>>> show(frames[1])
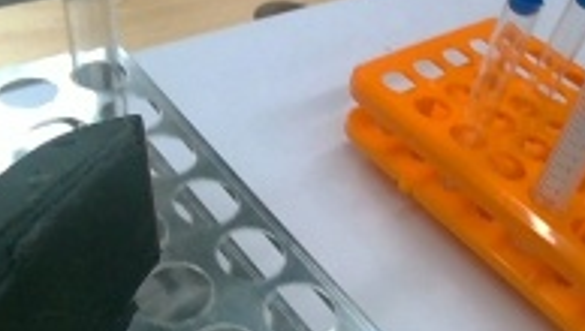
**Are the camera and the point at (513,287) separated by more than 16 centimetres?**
yes

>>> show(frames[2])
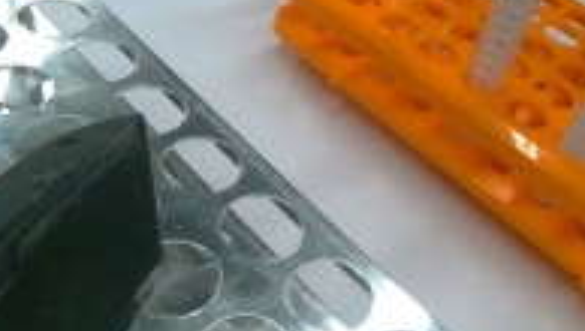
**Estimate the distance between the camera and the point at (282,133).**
28.5 centimetres

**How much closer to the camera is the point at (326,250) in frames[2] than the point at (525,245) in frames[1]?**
10.1 centimetres

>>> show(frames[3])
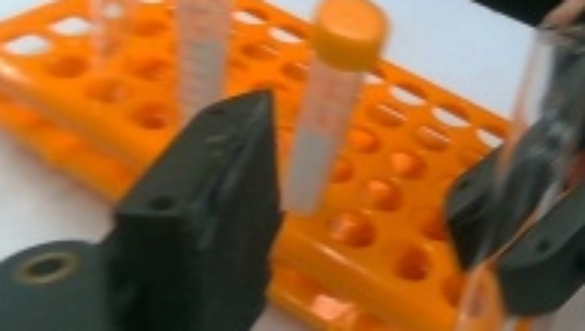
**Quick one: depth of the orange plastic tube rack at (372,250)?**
22.2 centimetres

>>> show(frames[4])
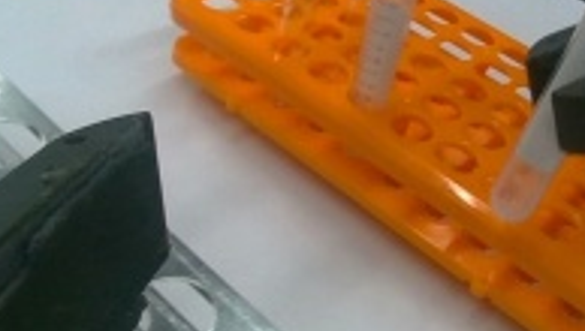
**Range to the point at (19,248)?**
7.0 centimetres

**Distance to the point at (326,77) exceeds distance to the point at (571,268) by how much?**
7.0 centimetres

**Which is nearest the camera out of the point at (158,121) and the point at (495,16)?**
the point at (158,121)

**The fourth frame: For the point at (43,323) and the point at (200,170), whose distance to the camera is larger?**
the point at (200,170)

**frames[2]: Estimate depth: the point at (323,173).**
27.3 centimetres

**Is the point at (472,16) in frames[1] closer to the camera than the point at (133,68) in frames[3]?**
no

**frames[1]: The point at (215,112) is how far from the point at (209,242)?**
16.3 centimetres

